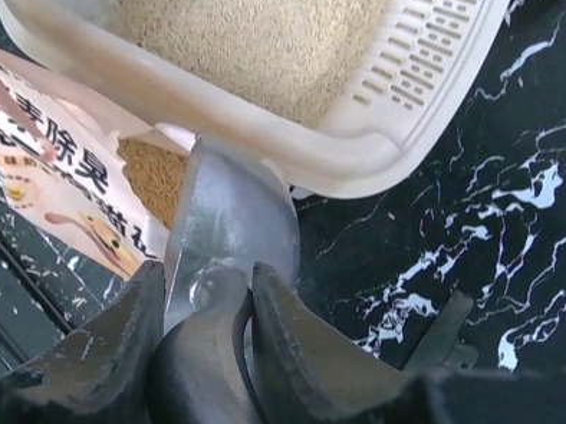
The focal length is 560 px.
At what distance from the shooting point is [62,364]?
78 mm

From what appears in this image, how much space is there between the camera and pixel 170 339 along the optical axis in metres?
0.104

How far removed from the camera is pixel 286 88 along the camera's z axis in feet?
1.586

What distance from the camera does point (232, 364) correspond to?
100 mm

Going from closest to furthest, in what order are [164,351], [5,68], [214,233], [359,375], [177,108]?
[359,375] → [164,351] → [214,233] → [5,68] → [177,108]

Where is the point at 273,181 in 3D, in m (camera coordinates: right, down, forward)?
(-0.003, -0.010, 0.185)

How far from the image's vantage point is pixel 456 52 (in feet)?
1.317

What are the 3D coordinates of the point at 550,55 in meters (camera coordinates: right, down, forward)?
(0.222, -0.131, 0.493)

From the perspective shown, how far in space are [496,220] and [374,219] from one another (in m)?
0.100

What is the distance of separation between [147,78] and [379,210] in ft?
0.765

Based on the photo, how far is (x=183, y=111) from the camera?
0.383 metres

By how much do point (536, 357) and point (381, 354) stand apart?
125mm

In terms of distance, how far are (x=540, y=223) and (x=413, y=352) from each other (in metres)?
0.150

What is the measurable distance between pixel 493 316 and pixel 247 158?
369 millimetres

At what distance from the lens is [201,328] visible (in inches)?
4.22

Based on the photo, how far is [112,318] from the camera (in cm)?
9.9

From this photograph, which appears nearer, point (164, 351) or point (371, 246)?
point (164, 351)

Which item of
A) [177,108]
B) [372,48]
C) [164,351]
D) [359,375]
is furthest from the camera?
[372,48]

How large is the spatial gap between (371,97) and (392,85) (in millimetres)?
17

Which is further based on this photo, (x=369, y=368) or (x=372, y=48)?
(x=372, y=48)

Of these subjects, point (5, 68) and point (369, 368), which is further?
point (5, 68)

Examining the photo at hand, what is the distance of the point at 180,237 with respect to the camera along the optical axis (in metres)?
0.155

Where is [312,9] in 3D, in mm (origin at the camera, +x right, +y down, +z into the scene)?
(24, -171, 478)
